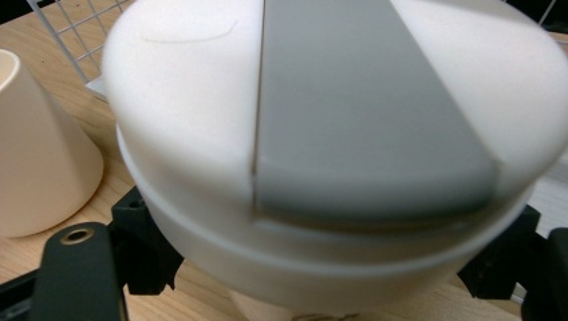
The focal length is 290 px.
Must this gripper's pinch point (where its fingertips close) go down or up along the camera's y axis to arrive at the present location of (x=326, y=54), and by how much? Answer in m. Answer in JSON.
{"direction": "up", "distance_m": 0.031}

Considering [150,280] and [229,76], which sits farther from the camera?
[150,280]

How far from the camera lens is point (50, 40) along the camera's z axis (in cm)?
37.7

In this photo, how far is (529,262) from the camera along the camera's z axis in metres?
0.071

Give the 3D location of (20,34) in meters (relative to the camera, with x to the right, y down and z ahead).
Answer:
(-0.357, -0.174, 0.394)

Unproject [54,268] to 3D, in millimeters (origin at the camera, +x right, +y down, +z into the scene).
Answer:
(-45, 21, 57)

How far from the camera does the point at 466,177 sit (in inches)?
1.72

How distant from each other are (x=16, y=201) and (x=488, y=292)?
227mm

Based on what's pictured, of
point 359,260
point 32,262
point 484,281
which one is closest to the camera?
point 359,260

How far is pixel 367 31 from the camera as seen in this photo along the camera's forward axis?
0.067 m

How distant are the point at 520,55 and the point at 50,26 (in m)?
0.310

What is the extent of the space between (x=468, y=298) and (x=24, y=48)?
1.717 ft

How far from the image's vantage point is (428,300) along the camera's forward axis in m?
0.150

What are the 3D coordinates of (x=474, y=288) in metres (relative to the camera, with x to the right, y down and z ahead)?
(0.051, 0.034, 0.077)

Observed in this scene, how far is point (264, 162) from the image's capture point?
0.142 ft

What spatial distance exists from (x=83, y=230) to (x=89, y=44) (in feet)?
1.282

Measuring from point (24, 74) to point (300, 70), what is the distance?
0.564ft

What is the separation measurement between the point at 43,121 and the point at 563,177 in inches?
11.96

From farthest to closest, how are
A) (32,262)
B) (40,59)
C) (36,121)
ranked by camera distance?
(40,59) > (32,262) > (36,121)

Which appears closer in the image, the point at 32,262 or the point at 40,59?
the point at 32,262

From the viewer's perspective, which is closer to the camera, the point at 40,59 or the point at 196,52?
the point at 196,52

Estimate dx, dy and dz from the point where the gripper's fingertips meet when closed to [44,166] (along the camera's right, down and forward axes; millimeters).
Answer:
(-148, -5, 56)

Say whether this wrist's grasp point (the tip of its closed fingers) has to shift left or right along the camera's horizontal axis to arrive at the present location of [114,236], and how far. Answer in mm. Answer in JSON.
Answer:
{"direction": "left", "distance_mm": 52}

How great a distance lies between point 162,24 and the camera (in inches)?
2.55

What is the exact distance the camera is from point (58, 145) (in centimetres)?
17.3

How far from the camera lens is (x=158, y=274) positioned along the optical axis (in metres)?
0.078

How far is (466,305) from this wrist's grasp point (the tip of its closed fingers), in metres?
0.113
